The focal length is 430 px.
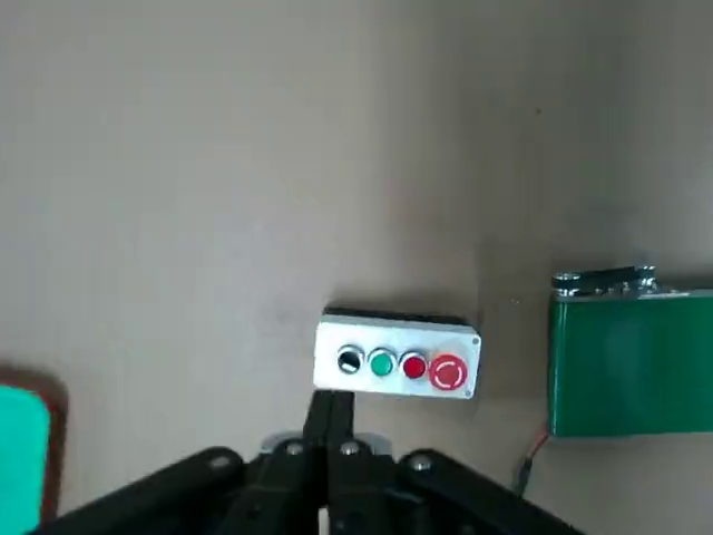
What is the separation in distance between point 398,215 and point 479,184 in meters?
0.10

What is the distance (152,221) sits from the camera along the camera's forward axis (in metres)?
0.49

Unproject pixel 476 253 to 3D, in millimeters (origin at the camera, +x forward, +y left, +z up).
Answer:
(497, -136, 23)

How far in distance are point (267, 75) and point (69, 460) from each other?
52.9 centimetres

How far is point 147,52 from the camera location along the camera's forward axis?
1.499 feet

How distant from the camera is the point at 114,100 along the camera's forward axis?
1.526 ft

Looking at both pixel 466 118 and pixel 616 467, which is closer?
pixel 466 118

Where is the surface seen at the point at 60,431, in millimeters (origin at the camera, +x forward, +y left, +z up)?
(533, 370, -197)

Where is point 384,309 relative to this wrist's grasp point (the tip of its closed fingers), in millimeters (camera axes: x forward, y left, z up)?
(352, -39, 9)

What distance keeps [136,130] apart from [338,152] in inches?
8.76

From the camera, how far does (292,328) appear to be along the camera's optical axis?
512mm

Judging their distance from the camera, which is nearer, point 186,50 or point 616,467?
point 186,50

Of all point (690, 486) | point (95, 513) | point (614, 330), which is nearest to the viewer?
point (95, 513)

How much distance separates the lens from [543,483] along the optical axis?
549 millimetres

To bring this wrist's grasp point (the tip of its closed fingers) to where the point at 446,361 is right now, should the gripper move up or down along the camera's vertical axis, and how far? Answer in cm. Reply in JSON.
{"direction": "down", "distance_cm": 3.6}

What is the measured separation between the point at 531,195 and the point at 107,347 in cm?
52.8

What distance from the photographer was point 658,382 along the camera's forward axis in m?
0.46

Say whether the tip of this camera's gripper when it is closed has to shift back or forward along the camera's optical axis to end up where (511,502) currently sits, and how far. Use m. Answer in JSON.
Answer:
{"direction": "back", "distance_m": 0.067}

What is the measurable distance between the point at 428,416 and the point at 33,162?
541mm

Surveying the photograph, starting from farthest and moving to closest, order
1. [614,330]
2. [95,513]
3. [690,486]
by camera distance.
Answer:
[690,486]
[614,330]
[95,513]

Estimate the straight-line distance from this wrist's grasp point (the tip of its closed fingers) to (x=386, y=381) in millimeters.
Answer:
298

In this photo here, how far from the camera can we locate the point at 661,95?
0.47 meters

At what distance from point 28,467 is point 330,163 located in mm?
519

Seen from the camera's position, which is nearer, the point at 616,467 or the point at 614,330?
the point at 614,330

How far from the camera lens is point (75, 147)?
47.4cm

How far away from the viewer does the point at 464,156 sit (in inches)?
18.82

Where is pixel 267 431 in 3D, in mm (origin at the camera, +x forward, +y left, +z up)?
(535, 112, -196)
